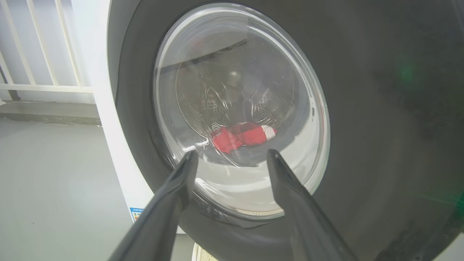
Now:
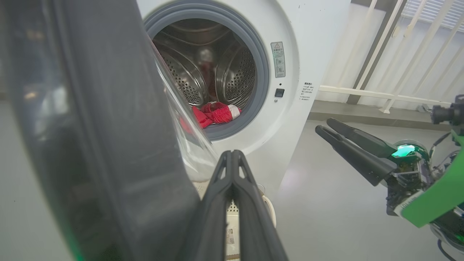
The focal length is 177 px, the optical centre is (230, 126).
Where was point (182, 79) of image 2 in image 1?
[211, 101]
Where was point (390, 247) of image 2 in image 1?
out of view
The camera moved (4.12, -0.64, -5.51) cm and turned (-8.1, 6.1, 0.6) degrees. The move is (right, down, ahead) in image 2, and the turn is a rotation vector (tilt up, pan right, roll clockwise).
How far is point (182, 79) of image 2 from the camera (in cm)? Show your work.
Same point in image 1: (211, 101)
Lens distortion: small
With the camera's turn undone = (211, 101) rotated by (8.1, -6.1, -0.6) degrees = (190, 74)
Parallax in x = 190 − 182 = 8 px, too small to triangulate
Estimated depth ≈ 74.3 cm
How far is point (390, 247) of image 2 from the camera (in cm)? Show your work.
Same point in image 1: out of view, so can't triangulate
Estimated depth ≈ 57.7 cm
